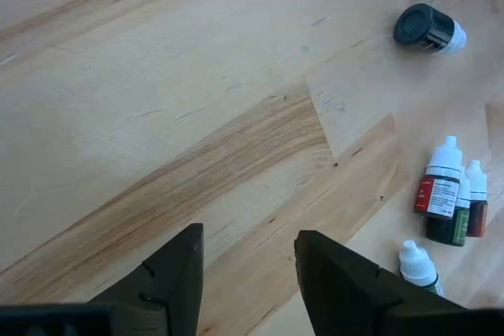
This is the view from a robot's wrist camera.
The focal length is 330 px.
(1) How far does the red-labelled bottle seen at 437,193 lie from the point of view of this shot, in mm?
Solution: about 180 mm
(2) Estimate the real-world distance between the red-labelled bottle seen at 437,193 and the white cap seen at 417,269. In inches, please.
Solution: about 1.7 in
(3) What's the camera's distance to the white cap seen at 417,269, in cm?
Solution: about 17.9 cm
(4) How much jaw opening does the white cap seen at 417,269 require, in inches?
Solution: about 0.7 in
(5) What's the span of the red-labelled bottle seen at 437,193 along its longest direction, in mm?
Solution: about 48 mm
